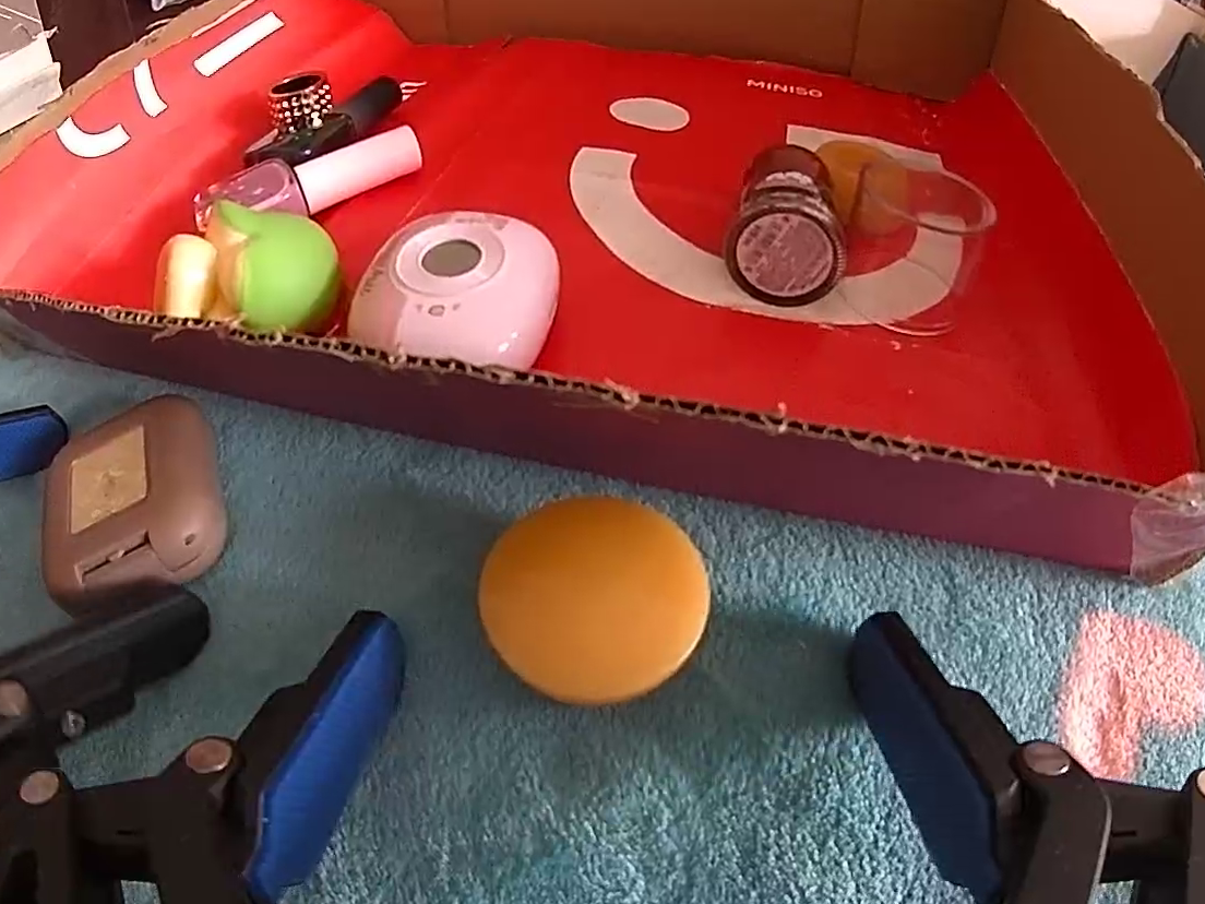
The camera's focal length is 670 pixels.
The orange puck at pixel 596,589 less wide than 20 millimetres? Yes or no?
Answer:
No
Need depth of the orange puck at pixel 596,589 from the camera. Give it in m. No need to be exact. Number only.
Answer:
0.10
